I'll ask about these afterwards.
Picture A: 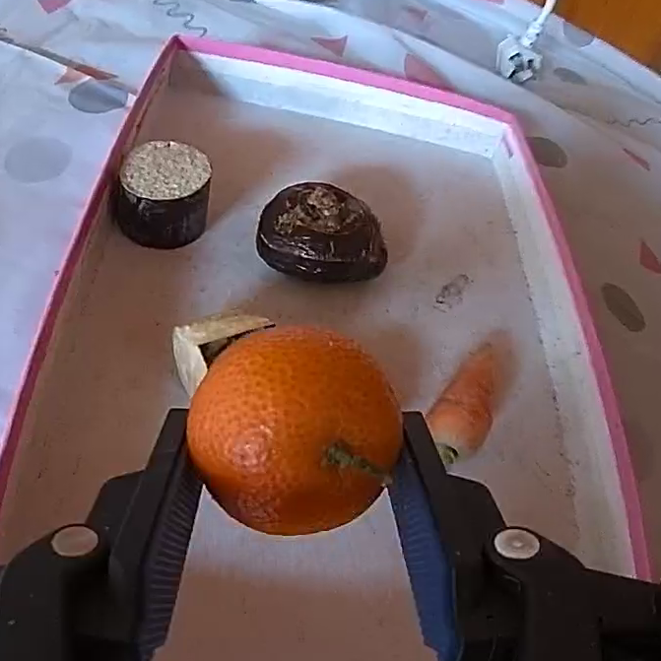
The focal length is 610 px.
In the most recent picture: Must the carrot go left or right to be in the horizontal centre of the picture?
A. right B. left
B.
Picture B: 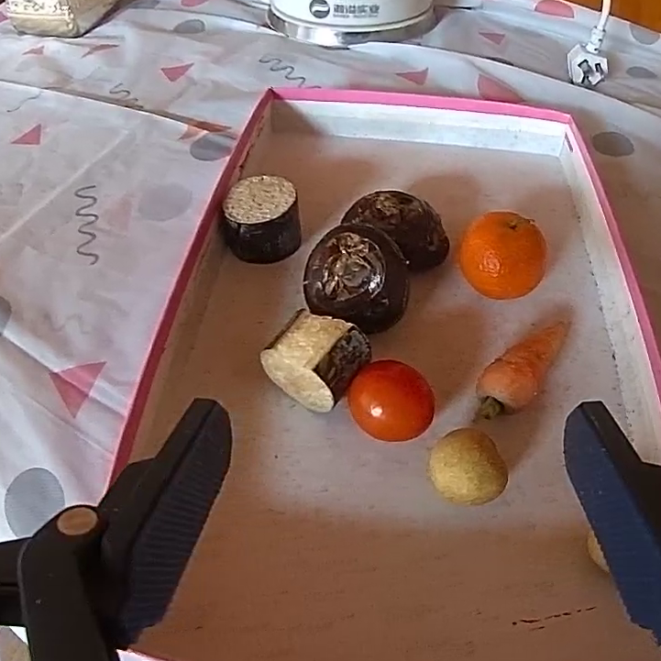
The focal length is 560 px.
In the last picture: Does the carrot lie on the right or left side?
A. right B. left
A.
